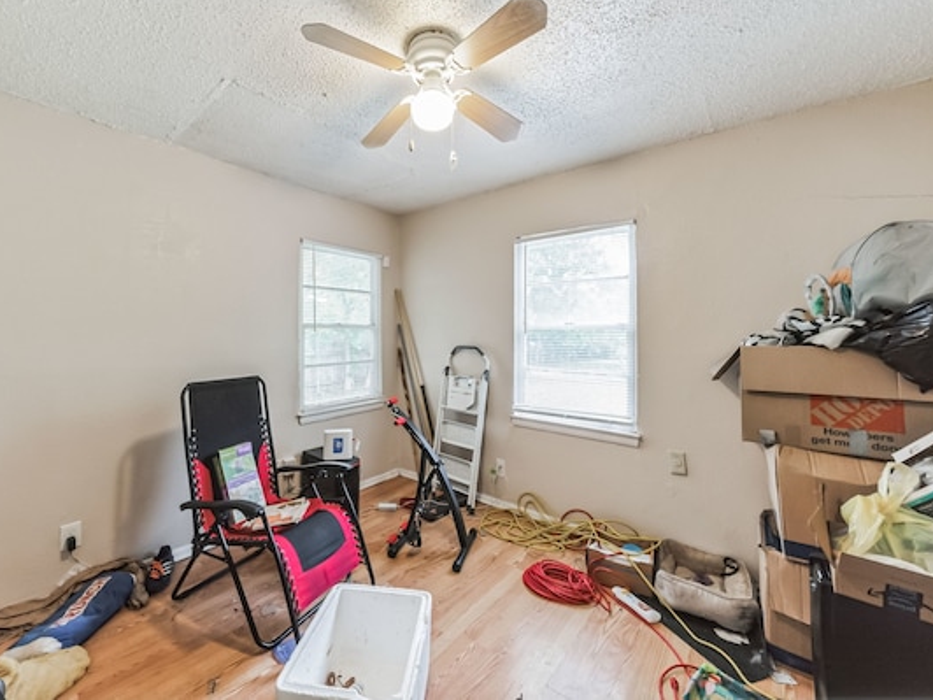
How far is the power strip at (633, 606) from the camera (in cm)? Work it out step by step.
Endpoints: (611, 588), (659, 622)
Physical size ≈ 27.0 cm
Apparent size = √((659 − 611)² + (622 − 588)²) = 59 px
Focal length ≈ 420 px
Depth = focal length × physical size / apparent size = 420 × 27.0 / 59 = 192.2 cm
